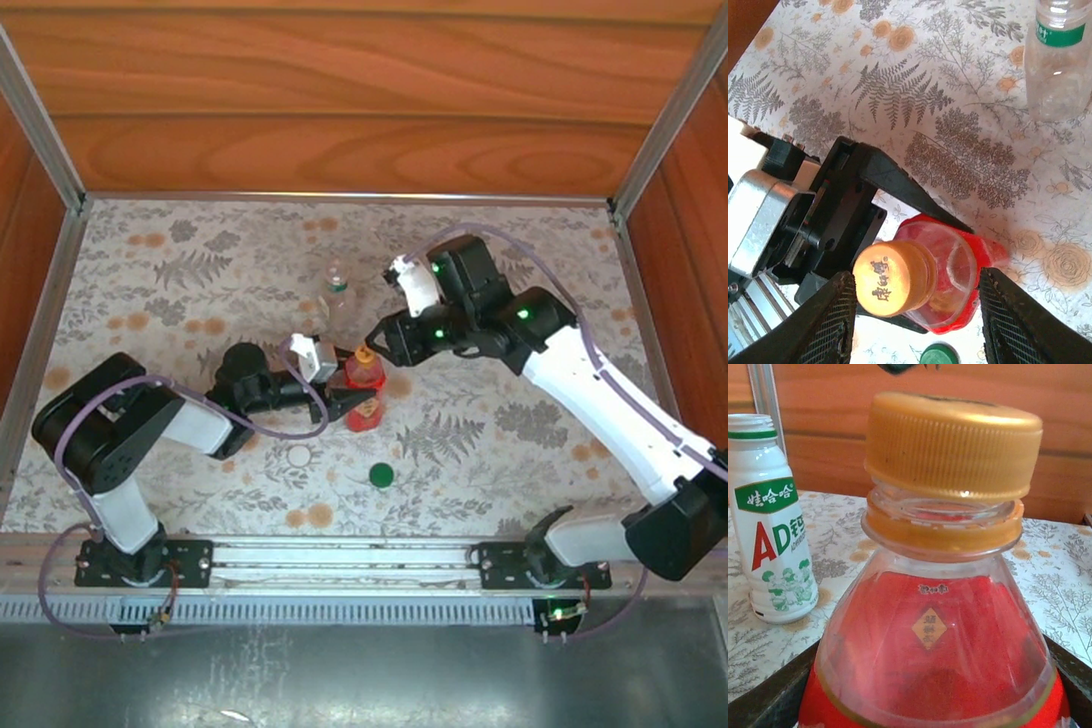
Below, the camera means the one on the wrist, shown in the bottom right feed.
From this vantage point, how far off is the white bottle @ (772, 515)?
(a) 7.9 cm
(b) 14.2 cm
(c) 25.6 cm
(d) 4.4 cm
Answer:
c
Find the distance between the red bottle @ (929, 645) and the white bottle @ (772, 515).
(a) 35.0 cm
(b) 16.5 cm
(c) 24.1 cm
(d) 11.4 cm
Answer:
c
Tell me the actual length of the white bottle @ (772, 515).
(a) 41.7 cm
(b) 19.7 cm
Answer:
b
